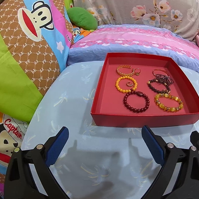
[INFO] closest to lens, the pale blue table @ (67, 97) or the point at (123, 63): The pale blue table @ (67, 97)
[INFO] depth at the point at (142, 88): 23 centimeters
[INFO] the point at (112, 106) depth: 21 centimeters
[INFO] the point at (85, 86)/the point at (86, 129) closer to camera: The point at (86, 129)
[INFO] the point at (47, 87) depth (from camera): 30 centimeters
